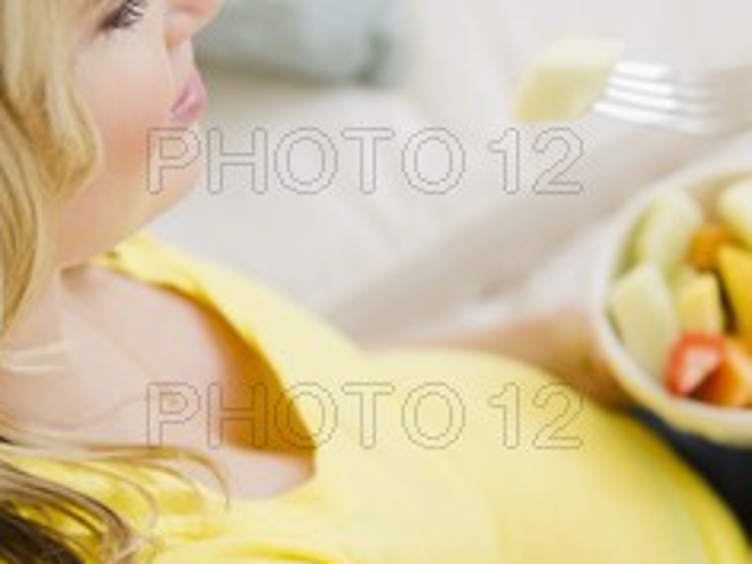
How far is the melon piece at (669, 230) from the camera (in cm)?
93.5
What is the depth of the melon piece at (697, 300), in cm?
88.9
